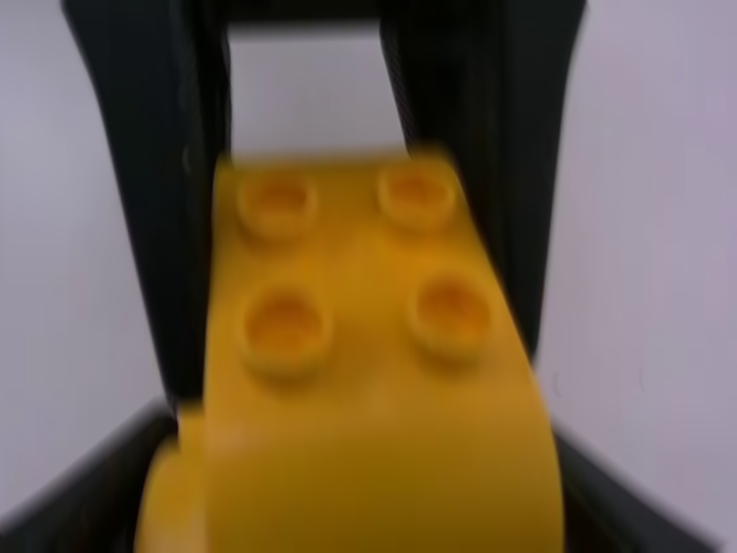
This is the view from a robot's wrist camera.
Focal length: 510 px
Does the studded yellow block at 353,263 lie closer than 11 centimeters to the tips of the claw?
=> Yep
